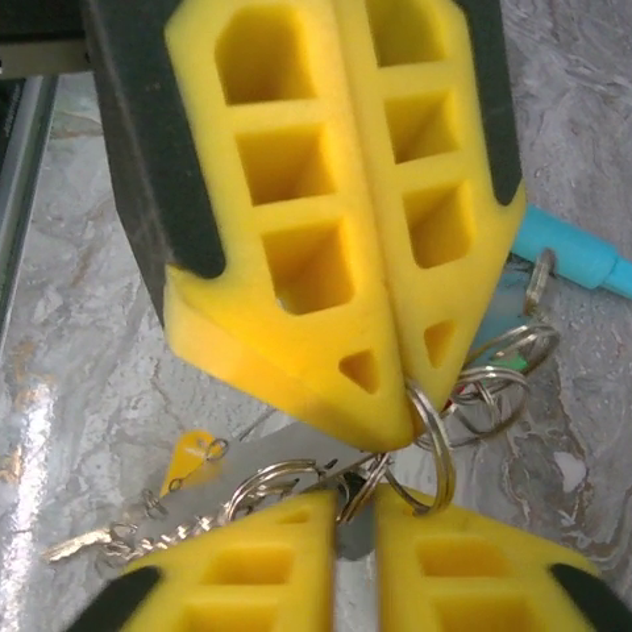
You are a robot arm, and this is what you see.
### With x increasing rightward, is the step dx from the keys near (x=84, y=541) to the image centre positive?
Yes

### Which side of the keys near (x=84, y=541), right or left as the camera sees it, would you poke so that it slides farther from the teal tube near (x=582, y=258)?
Right

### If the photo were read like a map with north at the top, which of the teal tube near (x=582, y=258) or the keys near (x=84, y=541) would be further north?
The teal tube

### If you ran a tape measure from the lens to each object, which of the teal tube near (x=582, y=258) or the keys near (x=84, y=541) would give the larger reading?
The teal tube

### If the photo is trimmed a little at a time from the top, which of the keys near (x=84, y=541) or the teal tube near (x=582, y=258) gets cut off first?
The teal tube

